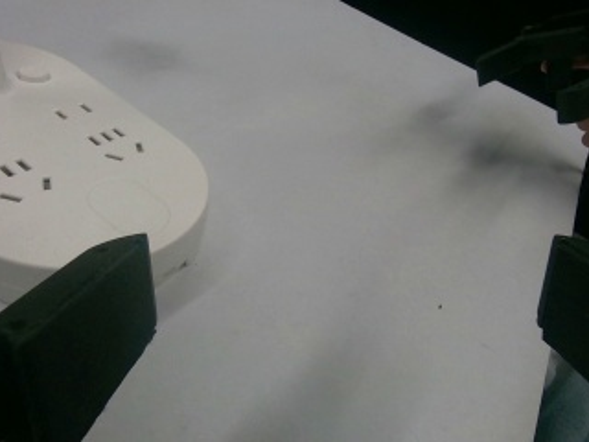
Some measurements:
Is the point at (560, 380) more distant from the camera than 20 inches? No
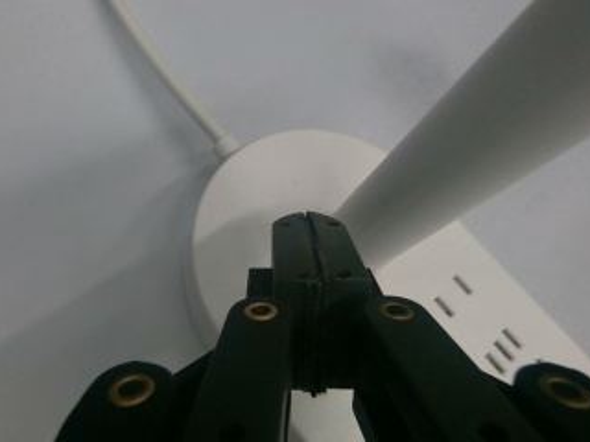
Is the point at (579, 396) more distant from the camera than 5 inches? No
